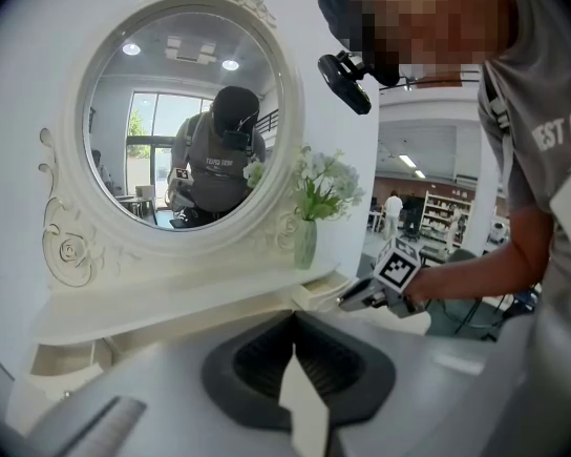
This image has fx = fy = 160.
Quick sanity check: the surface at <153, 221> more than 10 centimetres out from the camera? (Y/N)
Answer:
Y
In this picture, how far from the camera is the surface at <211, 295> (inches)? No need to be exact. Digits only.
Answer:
11
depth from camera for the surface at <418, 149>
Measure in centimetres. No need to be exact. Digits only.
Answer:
314
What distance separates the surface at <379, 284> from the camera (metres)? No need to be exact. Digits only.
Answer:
0.27
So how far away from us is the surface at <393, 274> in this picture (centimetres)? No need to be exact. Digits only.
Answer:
24
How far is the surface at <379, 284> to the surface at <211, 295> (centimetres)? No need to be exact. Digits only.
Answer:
33
